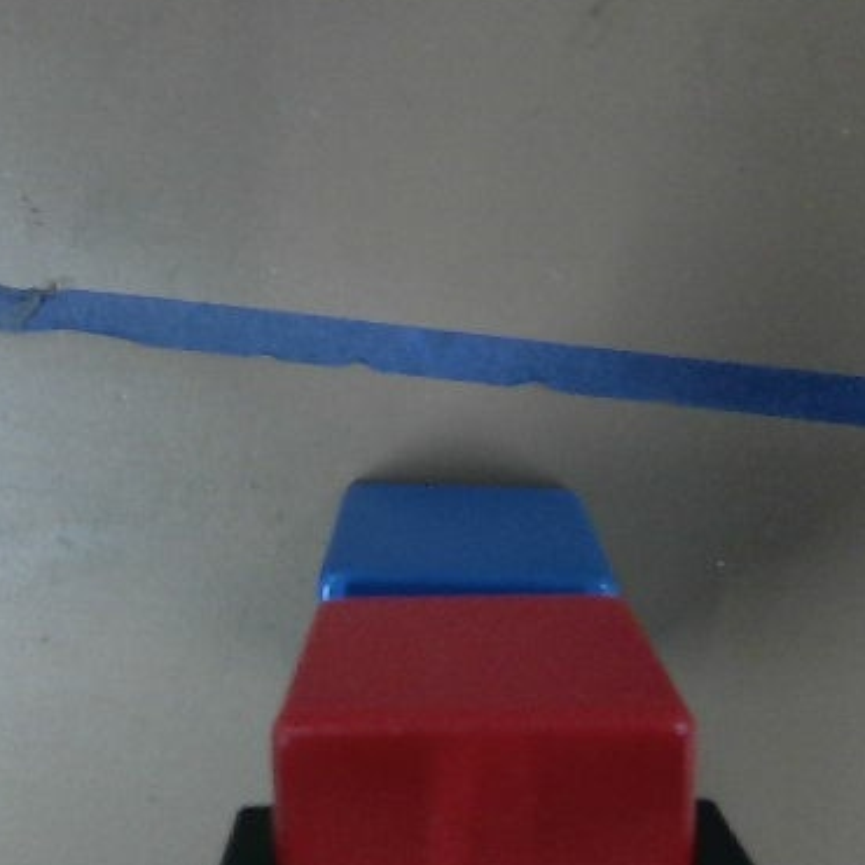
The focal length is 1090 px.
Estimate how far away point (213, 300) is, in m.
0.214
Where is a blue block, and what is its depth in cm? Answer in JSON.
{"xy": [405, 538], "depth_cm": 19.3}
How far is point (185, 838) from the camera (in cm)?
24.9
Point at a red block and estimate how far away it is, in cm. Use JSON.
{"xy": [485, 756], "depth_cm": 14.1}
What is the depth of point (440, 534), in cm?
19.5
